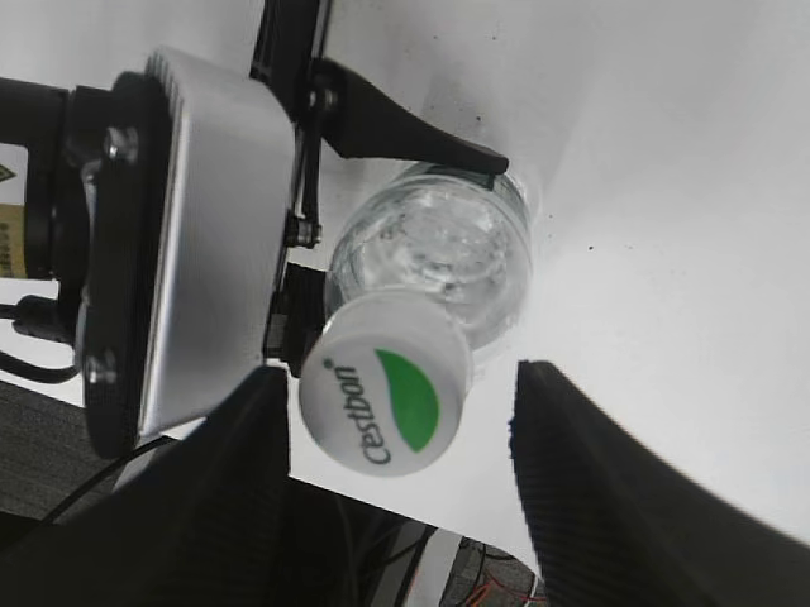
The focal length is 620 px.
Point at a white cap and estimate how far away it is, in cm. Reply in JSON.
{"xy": [384, 388], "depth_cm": 11.1}
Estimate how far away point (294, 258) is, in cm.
29.6
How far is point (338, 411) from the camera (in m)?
0.114
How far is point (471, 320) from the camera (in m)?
0.178
